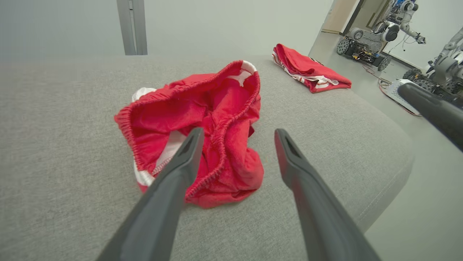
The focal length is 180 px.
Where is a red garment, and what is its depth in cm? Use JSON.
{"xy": [211, 100], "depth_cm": 22.2}
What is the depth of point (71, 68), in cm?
29.8
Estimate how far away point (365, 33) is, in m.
2.22
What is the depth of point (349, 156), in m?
0.30
